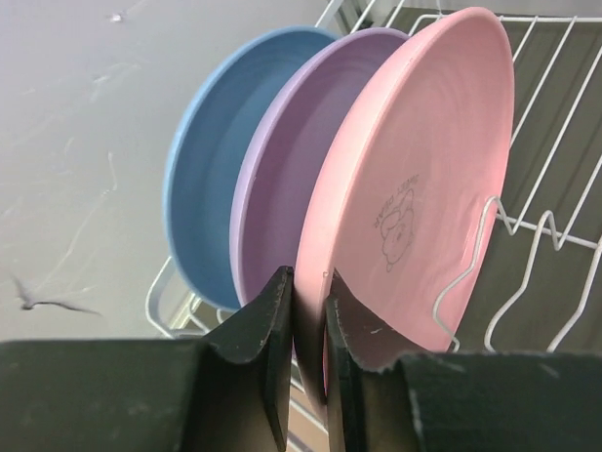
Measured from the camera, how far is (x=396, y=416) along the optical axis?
3.4cm

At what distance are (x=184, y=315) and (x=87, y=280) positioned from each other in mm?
122

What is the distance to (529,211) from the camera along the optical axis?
285mm

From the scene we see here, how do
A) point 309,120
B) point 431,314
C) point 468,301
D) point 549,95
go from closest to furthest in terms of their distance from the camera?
point 309,120 → point 431,314 → point 468,301 → point 549,95

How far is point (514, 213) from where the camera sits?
28.9 centimetres

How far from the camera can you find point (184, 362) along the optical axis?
0.114ft

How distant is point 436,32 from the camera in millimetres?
123

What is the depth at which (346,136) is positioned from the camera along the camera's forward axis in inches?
4.54

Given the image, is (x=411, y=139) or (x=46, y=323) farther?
(x=46, y=323)

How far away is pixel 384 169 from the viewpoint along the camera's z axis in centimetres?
16.5

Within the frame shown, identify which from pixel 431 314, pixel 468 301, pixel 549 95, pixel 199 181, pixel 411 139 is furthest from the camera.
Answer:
pixel 549 95

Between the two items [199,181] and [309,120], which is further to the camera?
[199,181]

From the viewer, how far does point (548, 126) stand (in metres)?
0.303

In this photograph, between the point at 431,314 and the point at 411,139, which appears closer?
the point at 411,139

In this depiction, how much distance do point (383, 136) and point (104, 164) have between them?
294 mm

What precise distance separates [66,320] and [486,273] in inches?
15.62

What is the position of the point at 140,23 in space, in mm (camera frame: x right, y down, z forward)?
(-139, -174, 327)

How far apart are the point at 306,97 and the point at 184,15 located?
23.7 cm

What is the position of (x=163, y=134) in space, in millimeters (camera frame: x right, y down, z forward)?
(-138, -92, 382)

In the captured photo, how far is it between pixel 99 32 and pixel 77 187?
13.4 cm

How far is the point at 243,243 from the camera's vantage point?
185 millimetres

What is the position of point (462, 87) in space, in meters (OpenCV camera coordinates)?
(0.079, -0.068, 0.184)

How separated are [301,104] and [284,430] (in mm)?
144
